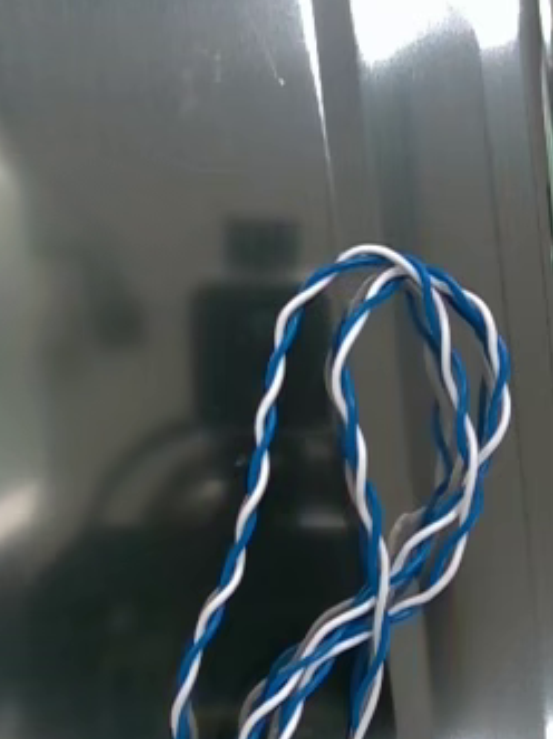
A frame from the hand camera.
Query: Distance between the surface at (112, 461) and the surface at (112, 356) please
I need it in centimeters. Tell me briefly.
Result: Roughly 1.4 centimetres.
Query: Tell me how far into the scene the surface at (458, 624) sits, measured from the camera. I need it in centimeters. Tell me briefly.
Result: About 12.3 centimetres from the camera.
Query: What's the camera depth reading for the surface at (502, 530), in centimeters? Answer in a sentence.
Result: It's about 12.2 centimetres away.
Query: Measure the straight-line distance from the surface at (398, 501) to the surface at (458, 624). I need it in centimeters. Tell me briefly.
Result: Approximately 2.0 centimetres.
